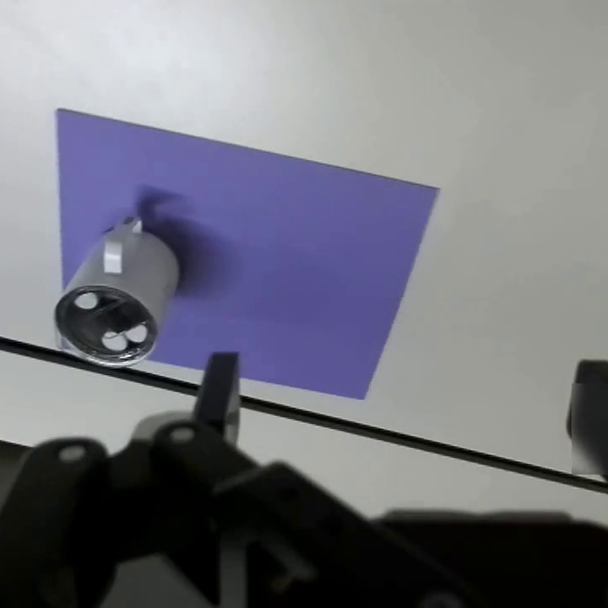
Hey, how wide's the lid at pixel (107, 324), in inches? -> approx. 3.3 inches
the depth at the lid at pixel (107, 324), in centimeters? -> approx. 51.9 centimeters
